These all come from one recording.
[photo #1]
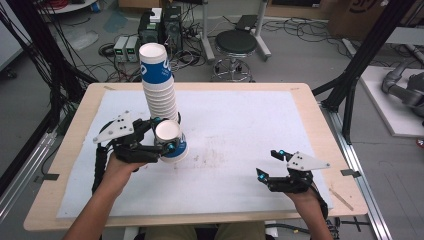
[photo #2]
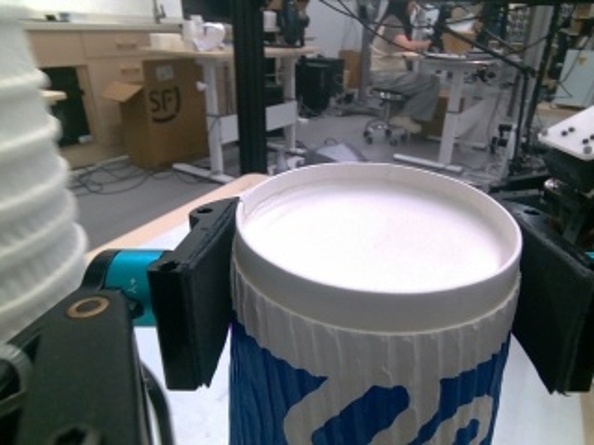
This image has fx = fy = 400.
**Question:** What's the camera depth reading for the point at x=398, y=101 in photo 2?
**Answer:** 324cm.

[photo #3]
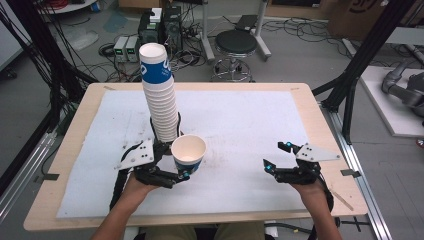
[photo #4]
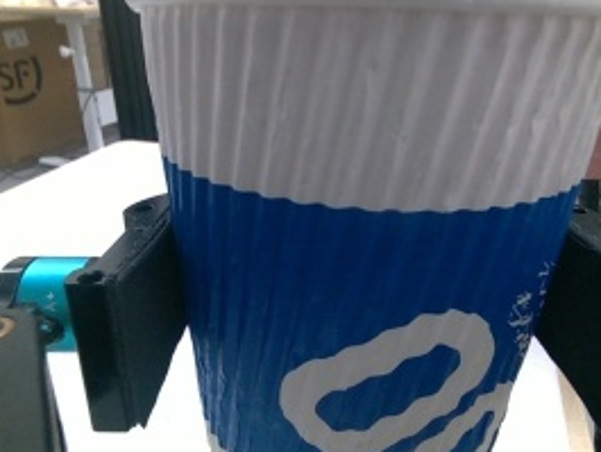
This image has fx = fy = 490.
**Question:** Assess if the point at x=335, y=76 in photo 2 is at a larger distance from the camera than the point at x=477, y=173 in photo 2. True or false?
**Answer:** True

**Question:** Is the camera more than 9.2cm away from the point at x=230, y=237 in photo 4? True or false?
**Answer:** False

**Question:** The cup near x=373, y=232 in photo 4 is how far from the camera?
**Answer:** Close to 6cm.

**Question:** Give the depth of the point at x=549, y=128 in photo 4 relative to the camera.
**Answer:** Approximately 6cm.

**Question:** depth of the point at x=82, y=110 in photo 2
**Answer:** Around 261cm.

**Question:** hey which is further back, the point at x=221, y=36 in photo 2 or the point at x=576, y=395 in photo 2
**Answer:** The point at x=221, y=36 in photo 2 sits farther back.

